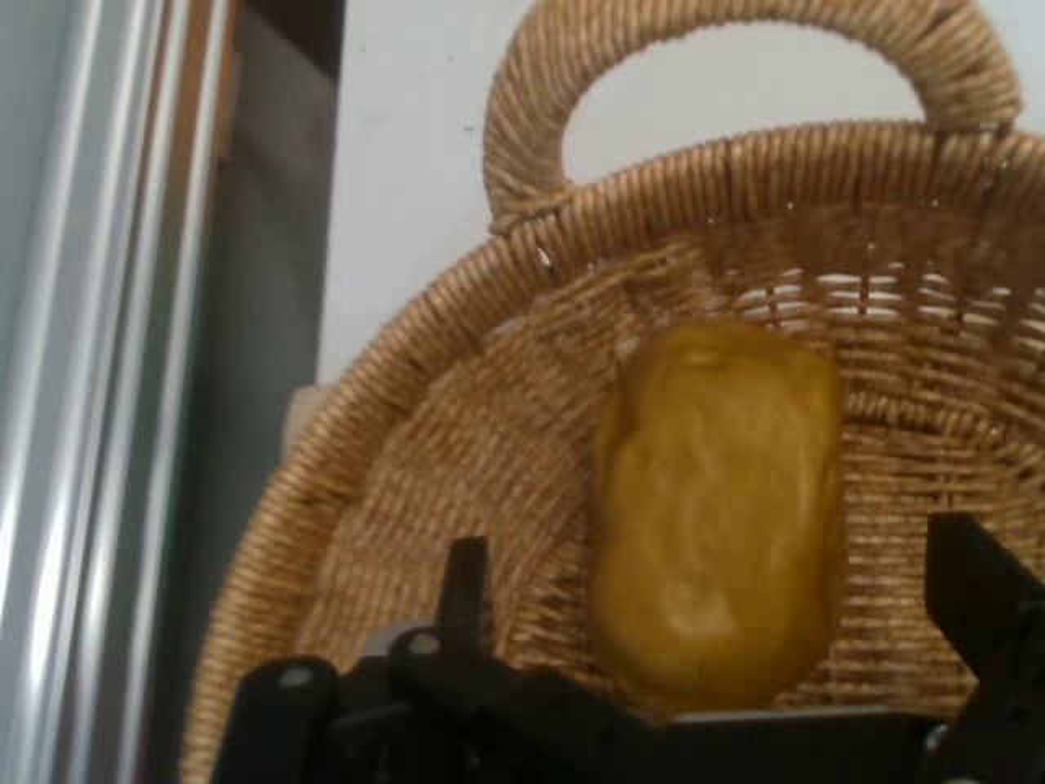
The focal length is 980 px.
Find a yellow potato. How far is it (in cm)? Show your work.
Location: (715, 588)
Opposite edges: (596, 517), (841, 517)
Apparent size = 841 − 596 = 245 px
Physical size ≈ 5.4 cm
Distance = focal length × physical size ÷ apparent size = 980 × 5.4 ÷ 245 = 21.6 cm
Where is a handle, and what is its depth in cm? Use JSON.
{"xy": [941, 41], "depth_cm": 17.7}
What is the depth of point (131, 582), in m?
0.462
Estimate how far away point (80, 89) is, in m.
0.517
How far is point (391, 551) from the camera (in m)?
0.255
